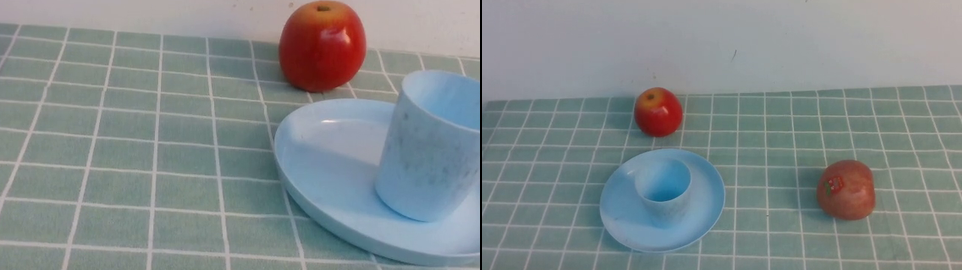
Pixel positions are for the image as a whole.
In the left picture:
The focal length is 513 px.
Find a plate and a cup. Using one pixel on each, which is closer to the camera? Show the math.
Plate: pixel (328, 160), depth ≈ 41.4 cm
Cup: pixel (434, 145), depth ≈ 31.8 cm
Compare the depths: 31.8 < 41.4
Answer: cup
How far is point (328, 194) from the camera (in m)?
0.379
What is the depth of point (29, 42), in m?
0.525
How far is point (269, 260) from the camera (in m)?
0.326
